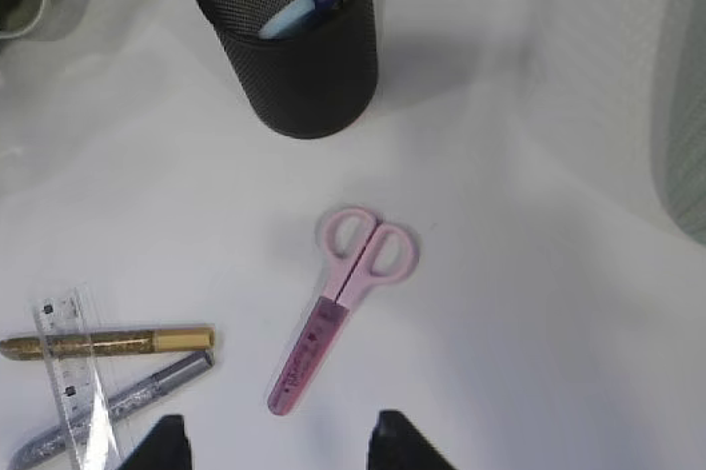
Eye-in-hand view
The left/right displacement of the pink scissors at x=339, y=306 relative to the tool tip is 0.039 meters right.
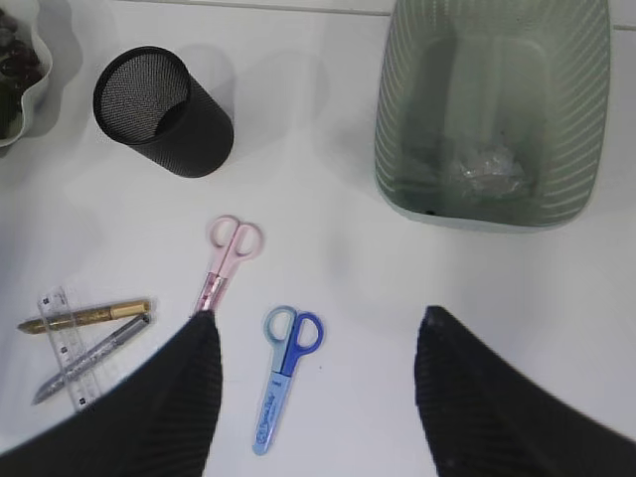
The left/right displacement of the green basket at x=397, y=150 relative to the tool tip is 0.081 meters right.
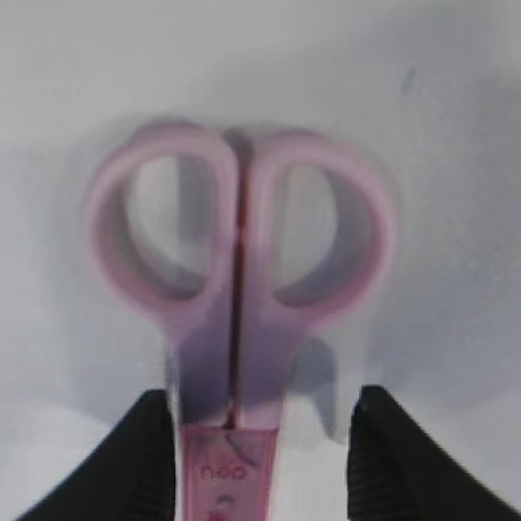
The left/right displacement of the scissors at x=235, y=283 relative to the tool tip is 0.004 meters left.
